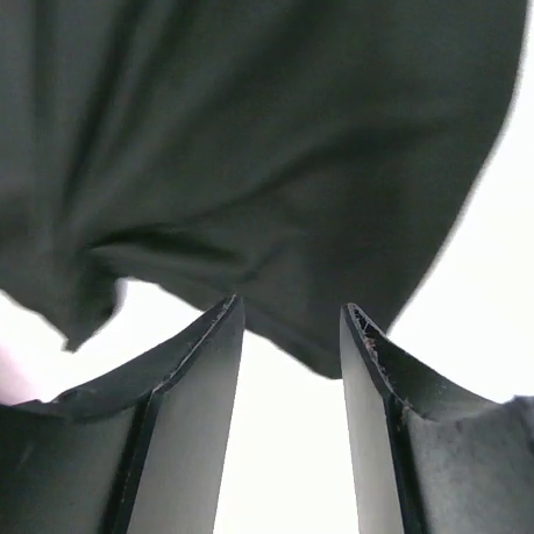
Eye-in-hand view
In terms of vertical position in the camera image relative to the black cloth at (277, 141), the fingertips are further down.
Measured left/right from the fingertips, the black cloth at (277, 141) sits 0.8 centimetres to the left.
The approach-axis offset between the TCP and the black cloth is 7.8 centimetres.
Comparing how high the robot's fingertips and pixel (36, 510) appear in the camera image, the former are higher.
